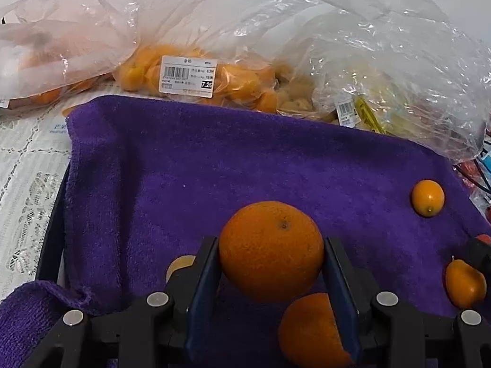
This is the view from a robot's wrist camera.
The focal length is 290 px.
If the purple towel located at [159, 173] slid sideways at a constant speed, which way, right or left, would get it out of the photo later?
right
Turning the camera which way, right or left, would fail to move the purple towel located at [159, 173] toward the centre of the frame?
right
